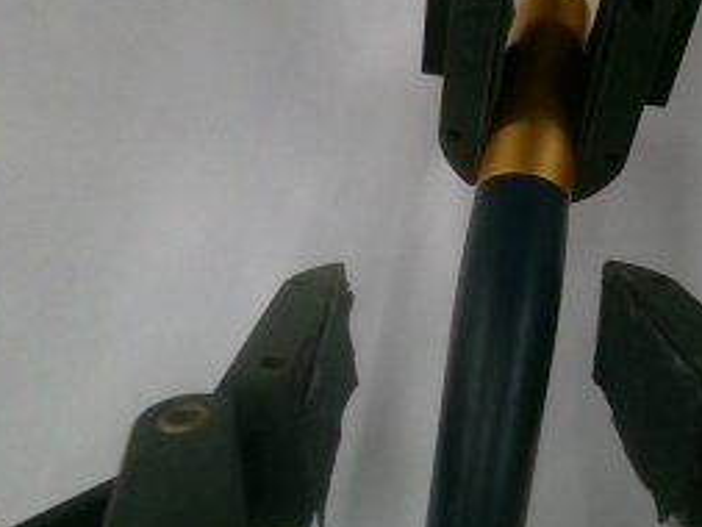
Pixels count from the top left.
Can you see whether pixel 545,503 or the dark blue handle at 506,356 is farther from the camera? Pixel 545,503
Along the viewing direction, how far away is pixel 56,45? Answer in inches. Roughly 7.1 in
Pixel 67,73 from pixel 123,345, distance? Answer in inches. Roughly 3.2 in
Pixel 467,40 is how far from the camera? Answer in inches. Roughly 3.8 in
